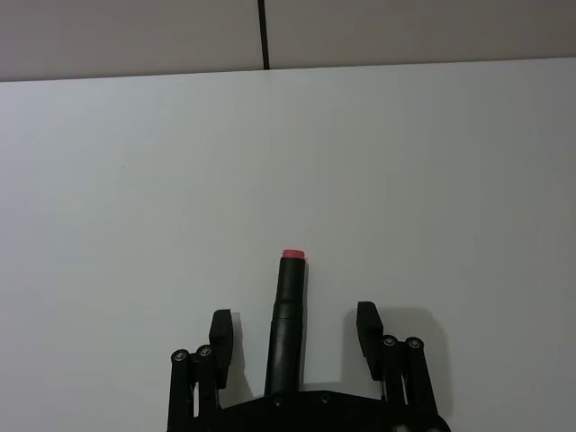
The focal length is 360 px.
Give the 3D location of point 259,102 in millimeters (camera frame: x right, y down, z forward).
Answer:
(-18, -79, 245)

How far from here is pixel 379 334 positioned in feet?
0.499

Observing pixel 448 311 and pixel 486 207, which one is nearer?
pixel 448 311

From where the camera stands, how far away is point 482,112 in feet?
0.781

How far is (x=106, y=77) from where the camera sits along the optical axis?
256mm

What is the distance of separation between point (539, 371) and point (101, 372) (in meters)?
0.214

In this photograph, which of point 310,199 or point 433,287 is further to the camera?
point 310,199

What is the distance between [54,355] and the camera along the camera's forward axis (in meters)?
0.180

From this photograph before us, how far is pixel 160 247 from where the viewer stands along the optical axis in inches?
8.07

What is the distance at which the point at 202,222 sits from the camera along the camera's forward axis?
0.210m

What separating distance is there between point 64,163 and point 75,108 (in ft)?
0.146

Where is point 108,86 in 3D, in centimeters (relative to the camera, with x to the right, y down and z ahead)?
(-12.7, -9.3, 25.3)

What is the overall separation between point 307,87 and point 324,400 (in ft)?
0.666

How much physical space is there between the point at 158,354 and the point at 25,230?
0.384 ft

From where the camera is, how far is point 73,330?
0.186 meters

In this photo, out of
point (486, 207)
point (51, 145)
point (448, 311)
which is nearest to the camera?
point (448, 311)

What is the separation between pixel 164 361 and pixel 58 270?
86mm

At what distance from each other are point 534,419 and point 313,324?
10.7 cm

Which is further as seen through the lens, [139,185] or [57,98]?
[57,98]

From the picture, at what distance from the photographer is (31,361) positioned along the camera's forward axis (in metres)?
0.181

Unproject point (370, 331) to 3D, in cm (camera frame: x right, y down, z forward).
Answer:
(3.7, 5.0, 15.3)

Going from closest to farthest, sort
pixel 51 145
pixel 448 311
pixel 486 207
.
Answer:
pixel 448 311, pixel 486 207, pixel 51 145

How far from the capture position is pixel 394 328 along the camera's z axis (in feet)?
0.586
